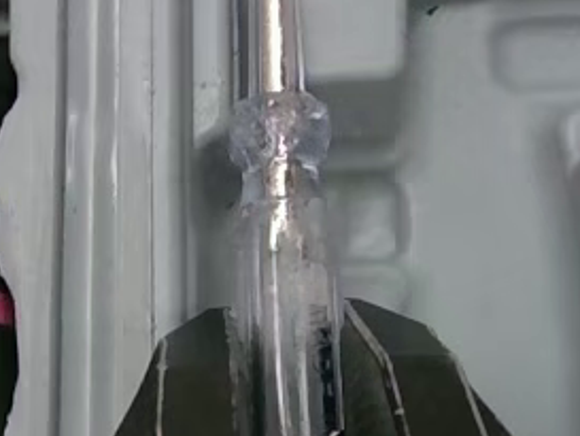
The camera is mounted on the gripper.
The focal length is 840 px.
Input: Looking at this photo, what's the depth of the screwdriver at 281,171 in centimetres? Roughly is fine.
Output: 10 centimeters
Input: From this vantage point, how far off is the spot at 230,162 in centimetres? Roughly is fine.
Output: 11 centimeters
Input: Between the spot at 88,66 and the screwdriver at 281,171, what's the distance in centimetres? Roughly is fine.
Output: 3 centimeters
